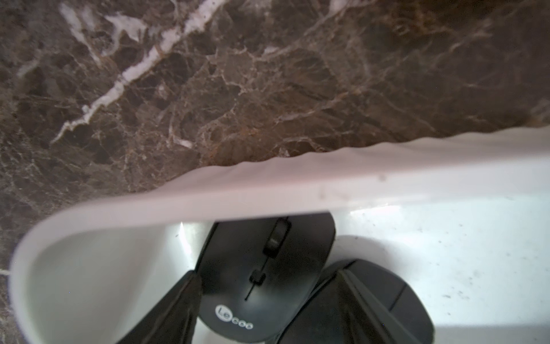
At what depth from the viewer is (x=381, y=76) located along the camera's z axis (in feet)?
0.261

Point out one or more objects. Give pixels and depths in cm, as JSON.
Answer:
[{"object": "black mouse", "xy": [262, 283], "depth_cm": 8.6}]

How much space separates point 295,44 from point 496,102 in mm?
84

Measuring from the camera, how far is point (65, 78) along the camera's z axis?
0.321 ft

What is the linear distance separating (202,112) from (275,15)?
51 mm

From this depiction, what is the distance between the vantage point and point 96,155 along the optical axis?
0.110 metres

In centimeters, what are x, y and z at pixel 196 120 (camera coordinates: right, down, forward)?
(-3.6, -2.4, 9.6)

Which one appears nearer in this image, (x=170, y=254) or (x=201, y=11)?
(x=201, y=11)

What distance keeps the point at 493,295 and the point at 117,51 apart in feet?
0.738

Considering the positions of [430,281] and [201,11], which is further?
[430,281]

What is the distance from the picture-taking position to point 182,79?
9.1cm

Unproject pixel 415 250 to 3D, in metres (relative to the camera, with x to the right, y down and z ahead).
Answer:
(0.077, 0.039, 0.101)

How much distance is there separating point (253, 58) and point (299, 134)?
0.122 ft

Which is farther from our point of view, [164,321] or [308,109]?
[308,109]

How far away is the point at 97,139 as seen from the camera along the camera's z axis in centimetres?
10.7

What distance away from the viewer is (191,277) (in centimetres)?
8.4

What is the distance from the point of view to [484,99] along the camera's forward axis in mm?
77

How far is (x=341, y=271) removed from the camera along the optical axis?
93mm
